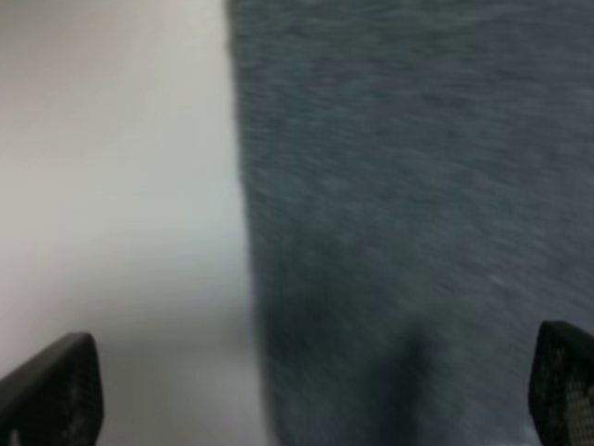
Operator: At what distance from the camera does the spot at (505, 245) appear? Answer in a sentence.
Robot: It's about 6.4 in away.
Operator: At what distance from the camera does the spot at (133, 147) appear? Answer in a sentence.
Robot: It's about 5.9 in away.
Operator: At what distance from the camera does the spot at (255, 264) appear? Answer in a sentence.
Robot: It's about 6.3 in away.
Operator: At what distance from the camera does the spot at (355, 308) appear? Answer in a sentence.
Robot: It's about 6.4 in away.
Operator: At what distance from the camera does the spot at (360, 43) appear? Answer in a sentence.
Robot: It's about 5.6 in away.
